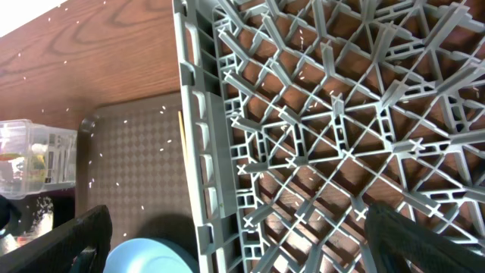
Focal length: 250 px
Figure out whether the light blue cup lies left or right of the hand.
For the light blue cup, it's left.
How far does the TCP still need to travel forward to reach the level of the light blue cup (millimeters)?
Still 200 mm.
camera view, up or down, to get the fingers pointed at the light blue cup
Down from the camera's view.
